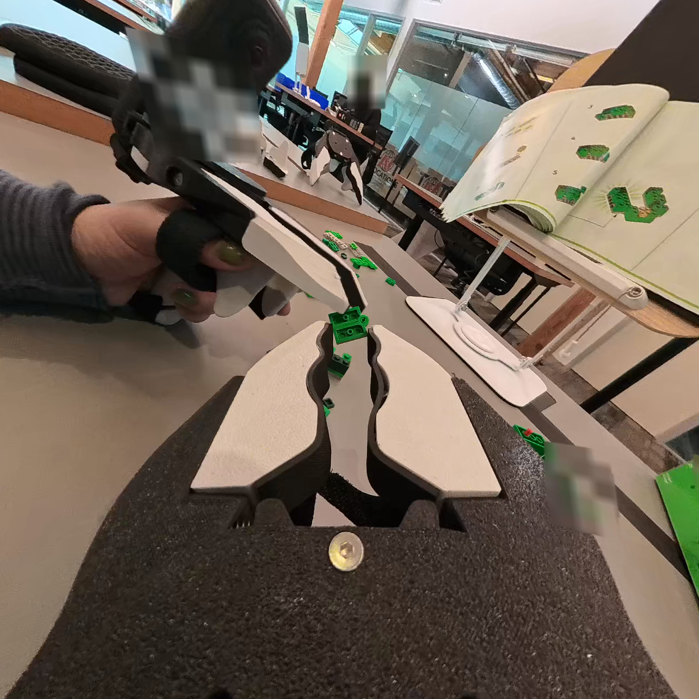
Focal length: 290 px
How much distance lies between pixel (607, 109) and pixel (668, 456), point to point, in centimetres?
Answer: Roughly 357.6 centimetres.
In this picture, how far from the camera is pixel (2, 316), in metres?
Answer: Depth: 0.161 metres.
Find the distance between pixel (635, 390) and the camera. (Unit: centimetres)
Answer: Approximately 285.4 centimetres.
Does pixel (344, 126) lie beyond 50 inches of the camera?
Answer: Yep
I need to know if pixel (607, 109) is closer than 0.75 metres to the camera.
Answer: Yep
